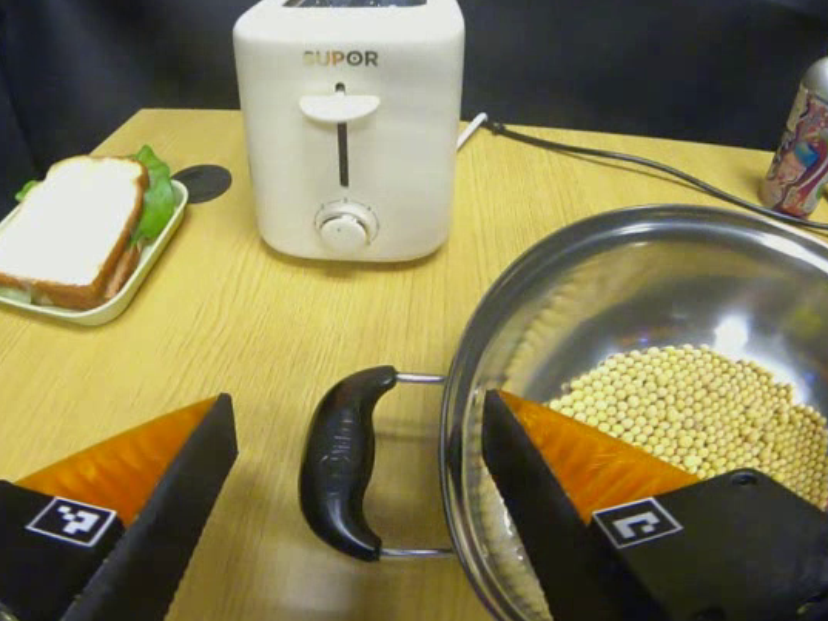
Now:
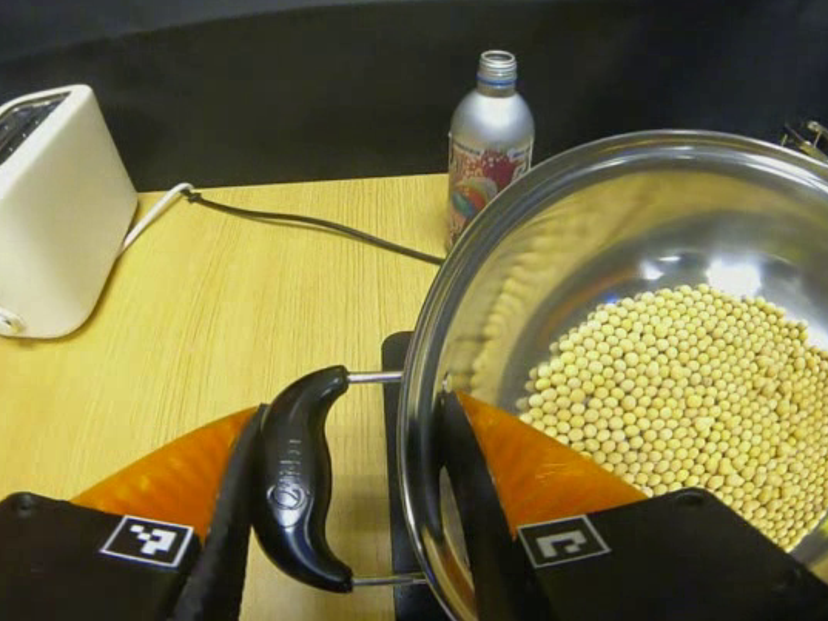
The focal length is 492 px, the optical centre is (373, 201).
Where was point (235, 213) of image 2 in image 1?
[556, 149]
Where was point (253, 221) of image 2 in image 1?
[580, 159]
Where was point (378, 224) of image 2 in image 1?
[704, 175]
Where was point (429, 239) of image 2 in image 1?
[748, 193]
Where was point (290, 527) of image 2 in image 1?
on the gripper
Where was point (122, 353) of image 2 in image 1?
hidden
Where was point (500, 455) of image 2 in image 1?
on the gripper
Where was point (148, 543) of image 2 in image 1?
on the gripper
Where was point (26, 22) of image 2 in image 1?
out of view
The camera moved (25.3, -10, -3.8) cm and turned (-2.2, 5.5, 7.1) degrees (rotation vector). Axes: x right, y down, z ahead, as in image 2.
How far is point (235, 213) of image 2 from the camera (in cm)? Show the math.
Same point in image 1: (556, 149)
Lens distortion: too large to triangulate
Depth ≈ 46.6 cm
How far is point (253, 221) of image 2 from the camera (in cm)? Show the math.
Same point in image 1: (580, 159)
Lens distortion: too large to triangulate
Depth ≈ 45.8 cm
